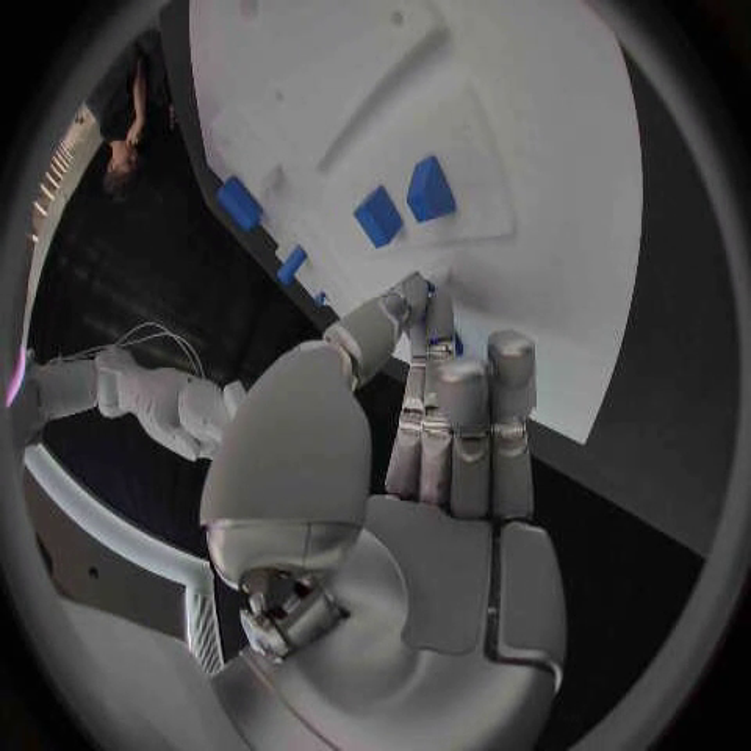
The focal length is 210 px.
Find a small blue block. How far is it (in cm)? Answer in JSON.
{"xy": [376, 215], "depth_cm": 9.3}
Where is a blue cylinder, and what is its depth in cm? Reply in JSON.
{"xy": [285, 274], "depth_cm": 20.4}
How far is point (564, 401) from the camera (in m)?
0.123
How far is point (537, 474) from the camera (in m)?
0.259
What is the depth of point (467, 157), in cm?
5.7
